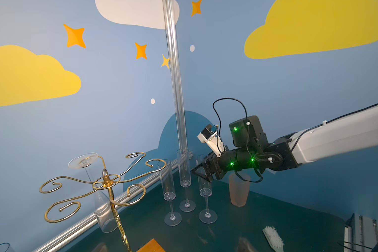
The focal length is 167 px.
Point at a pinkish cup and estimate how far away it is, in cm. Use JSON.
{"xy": [238, 191], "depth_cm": 64.5}
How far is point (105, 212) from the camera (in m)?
0.449
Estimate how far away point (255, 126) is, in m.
0.407
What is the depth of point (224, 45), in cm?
64.8
